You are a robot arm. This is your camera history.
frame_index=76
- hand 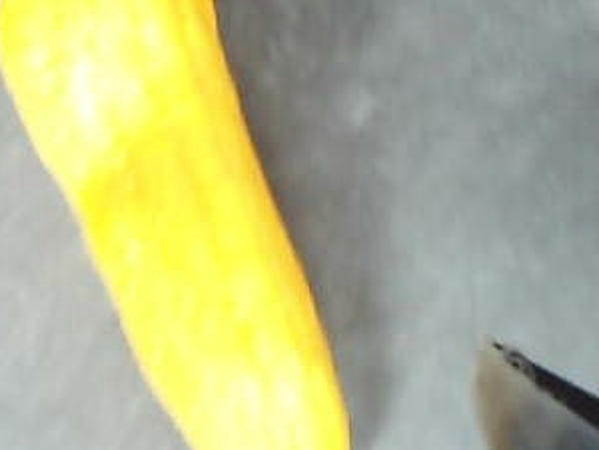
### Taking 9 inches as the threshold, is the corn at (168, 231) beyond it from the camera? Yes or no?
No

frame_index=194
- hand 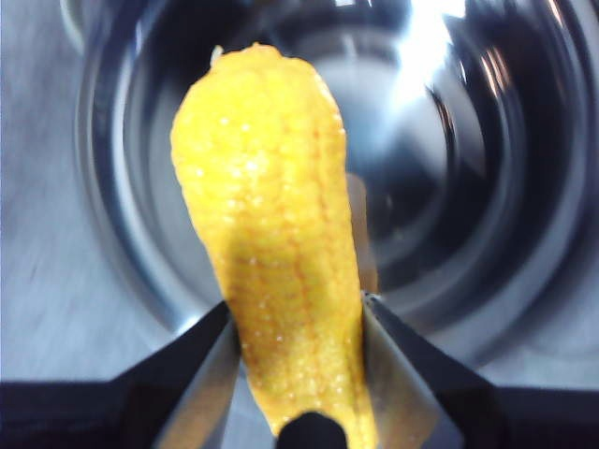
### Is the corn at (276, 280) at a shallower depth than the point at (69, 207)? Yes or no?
Yes

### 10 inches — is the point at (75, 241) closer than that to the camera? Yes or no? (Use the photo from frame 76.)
Yes

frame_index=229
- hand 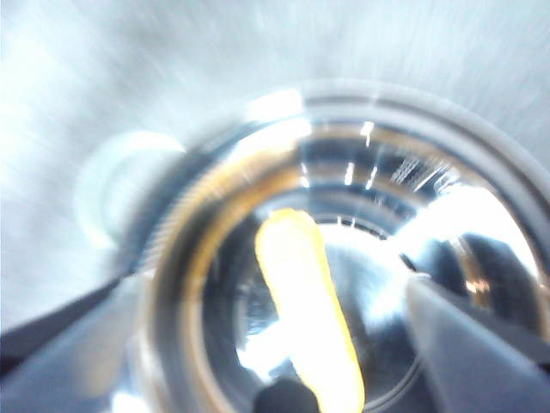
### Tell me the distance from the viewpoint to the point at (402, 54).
13.8 inches

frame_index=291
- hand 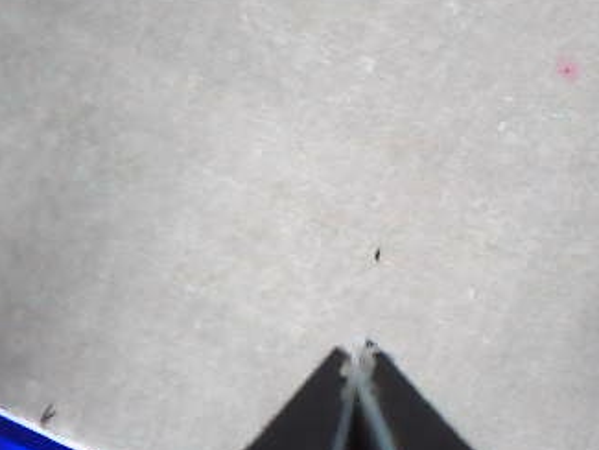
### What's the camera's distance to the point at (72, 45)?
16.6 inches

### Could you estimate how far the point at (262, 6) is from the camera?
16.6 inches

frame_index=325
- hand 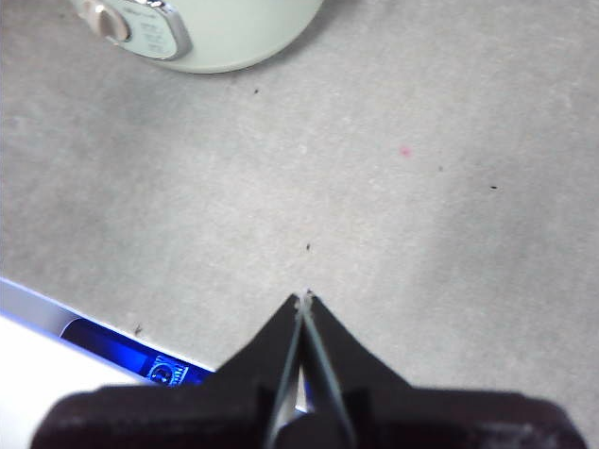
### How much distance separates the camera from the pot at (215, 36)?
13.9 inches

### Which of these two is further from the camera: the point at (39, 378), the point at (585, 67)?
The point at (585, 67)

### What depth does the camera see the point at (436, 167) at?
16.1 inches

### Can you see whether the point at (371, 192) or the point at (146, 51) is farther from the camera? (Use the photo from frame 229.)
The point at (146, 51)

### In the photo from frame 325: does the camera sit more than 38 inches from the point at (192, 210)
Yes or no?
No

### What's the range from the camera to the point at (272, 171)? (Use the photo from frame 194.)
3.8 inches

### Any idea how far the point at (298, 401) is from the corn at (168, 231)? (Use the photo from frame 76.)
1.7 inches

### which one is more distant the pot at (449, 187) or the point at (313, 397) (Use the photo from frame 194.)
The pot at (449, 187)

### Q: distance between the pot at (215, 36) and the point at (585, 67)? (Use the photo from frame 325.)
14.7 inches

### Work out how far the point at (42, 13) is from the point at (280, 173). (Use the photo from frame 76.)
2.7 inches

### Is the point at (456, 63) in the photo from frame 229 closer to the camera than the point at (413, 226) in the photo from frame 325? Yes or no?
Yes

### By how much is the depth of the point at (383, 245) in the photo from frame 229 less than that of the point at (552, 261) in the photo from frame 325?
4.0 inches

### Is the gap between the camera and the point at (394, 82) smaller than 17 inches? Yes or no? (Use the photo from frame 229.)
Yes

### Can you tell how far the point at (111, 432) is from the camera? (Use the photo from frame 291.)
15.0 inches

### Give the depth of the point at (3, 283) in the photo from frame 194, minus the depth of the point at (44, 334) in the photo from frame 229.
11.3 inches

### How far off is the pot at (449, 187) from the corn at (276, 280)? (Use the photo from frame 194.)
7.6 inches

